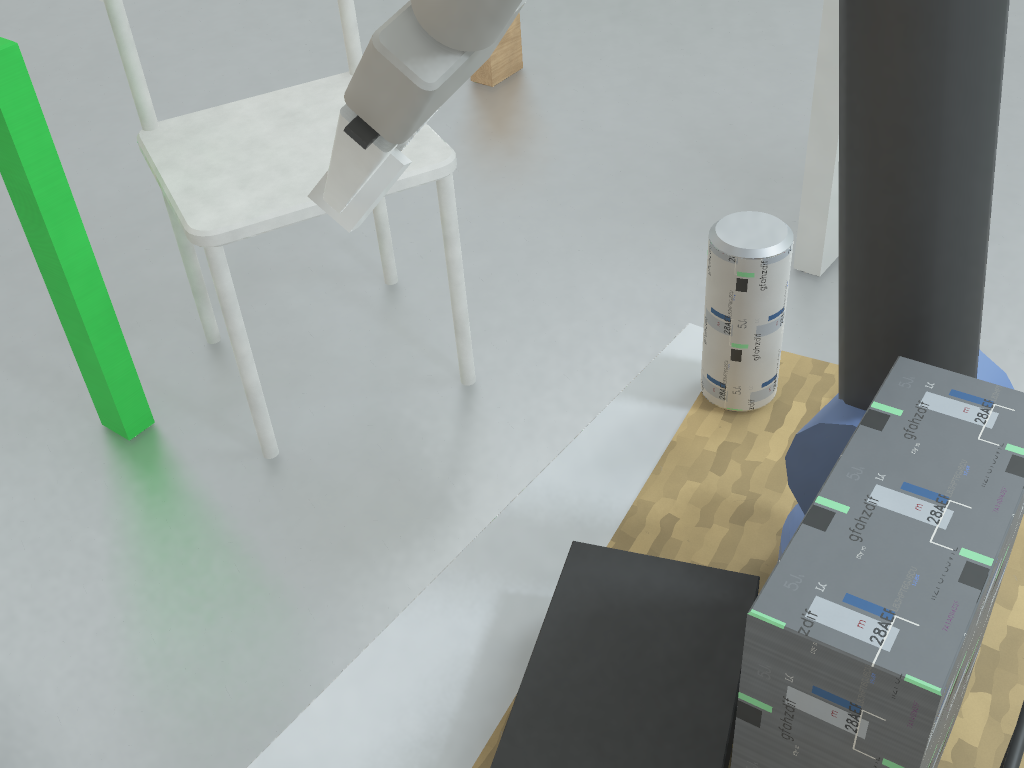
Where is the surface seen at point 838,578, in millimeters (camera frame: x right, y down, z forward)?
(113, 68, 388)

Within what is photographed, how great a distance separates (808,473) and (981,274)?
0.134m

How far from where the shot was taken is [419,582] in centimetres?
169.7

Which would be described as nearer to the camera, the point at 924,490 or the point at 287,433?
the point at 924,490

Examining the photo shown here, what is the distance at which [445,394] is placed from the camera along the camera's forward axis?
203.4cm

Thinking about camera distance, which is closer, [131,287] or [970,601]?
[970,601]

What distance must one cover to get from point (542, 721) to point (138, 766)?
112.9cm

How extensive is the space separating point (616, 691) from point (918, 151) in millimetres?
287

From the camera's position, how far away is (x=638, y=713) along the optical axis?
0.540 meters

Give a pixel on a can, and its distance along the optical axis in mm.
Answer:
[745, 309], 715 mm

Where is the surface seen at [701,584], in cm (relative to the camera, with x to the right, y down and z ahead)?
(10.1, 10.7, 59.8)

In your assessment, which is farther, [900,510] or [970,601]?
[900,510]

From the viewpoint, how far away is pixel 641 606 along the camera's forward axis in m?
0.589

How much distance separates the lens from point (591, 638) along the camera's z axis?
575mm

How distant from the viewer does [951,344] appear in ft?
1.672

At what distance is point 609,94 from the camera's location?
2.931 m

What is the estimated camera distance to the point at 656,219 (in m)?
2.445

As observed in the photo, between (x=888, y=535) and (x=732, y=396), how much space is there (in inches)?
14.38
